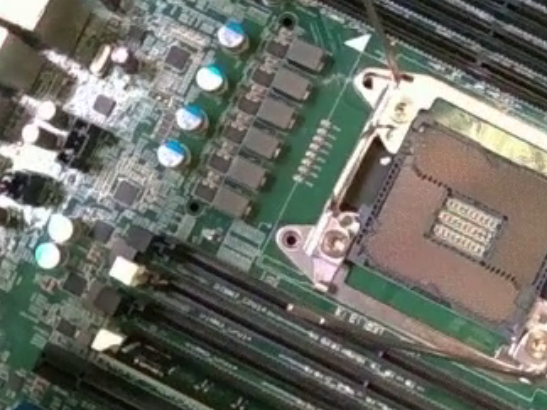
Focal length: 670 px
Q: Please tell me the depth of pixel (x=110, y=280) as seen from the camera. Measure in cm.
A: 21.4 centimeters
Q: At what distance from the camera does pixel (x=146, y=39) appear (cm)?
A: 21.8 centimeters
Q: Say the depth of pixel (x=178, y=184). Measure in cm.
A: 21.5 centimeters
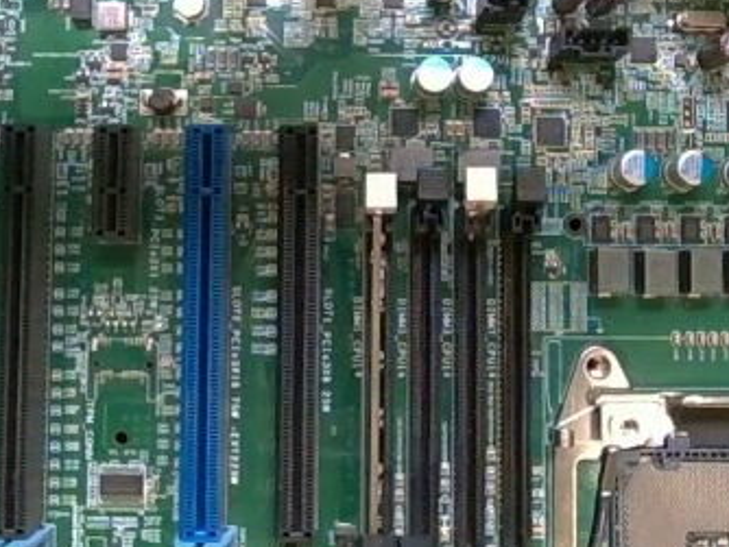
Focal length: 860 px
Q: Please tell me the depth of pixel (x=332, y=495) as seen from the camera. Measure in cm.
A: 19.5 centimeters
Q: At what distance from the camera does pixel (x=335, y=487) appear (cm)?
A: 19.5 centimeters
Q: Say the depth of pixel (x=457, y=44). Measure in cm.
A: 19.9 centimeters
